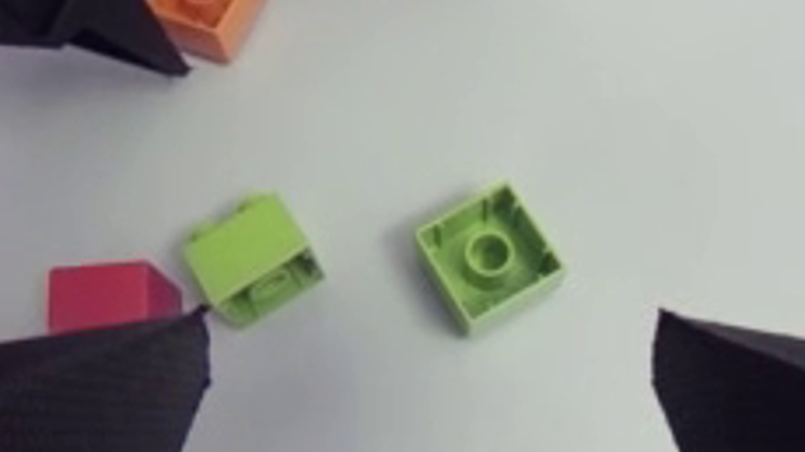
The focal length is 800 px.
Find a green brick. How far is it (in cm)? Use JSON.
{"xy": [491, 257], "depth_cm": 22.6}
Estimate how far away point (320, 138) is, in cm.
25.9
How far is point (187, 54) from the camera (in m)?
0.274
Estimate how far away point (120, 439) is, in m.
0.079
